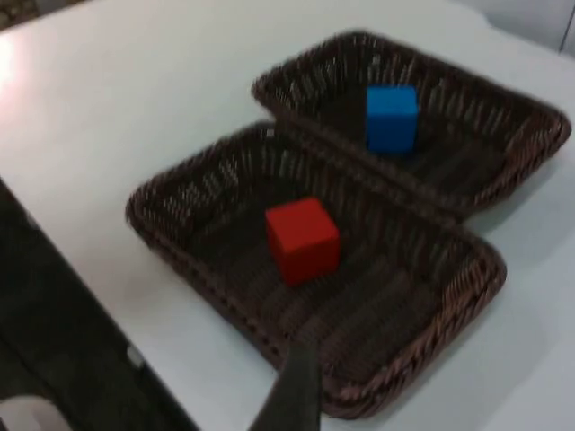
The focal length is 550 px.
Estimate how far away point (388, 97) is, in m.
0.562
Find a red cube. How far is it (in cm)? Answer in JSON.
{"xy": [303, 239], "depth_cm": 44.3}
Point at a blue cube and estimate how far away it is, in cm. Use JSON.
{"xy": [390, 117], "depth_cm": 54.9}
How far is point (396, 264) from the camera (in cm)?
48.6
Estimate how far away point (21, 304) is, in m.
1.368
